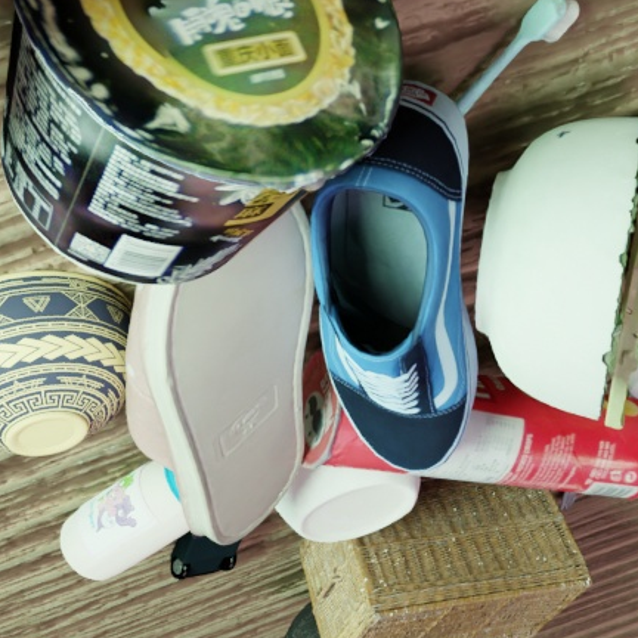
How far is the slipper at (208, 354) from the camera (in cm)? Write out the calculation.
Edge pixels: (251, 241), (232, 544)
Real size parallel to the image plane: about 15.7 cm
Size in the image = sqrt((251 - 232)^2 + (544 - 241)^2) = 304 px
Focal length: about 1360 px
Distance from the camera = focal length * real size / size in the image = 1360 * 15.7 / 304 = 70.2 cm
